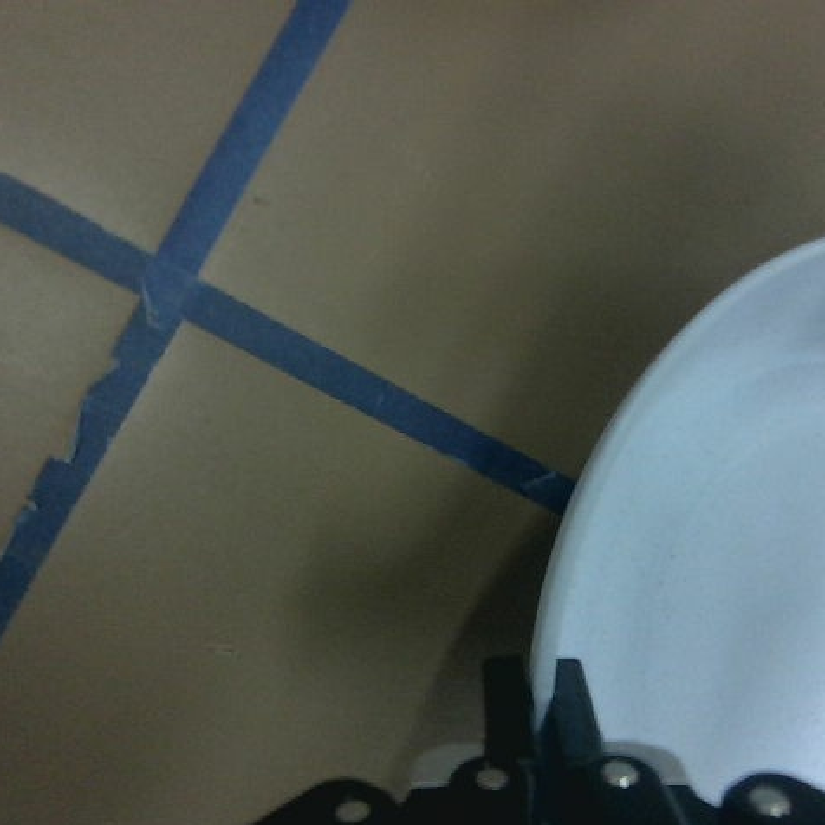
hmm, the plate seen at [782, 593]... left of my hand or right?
right
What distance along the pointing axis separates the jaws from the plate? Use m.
0.061
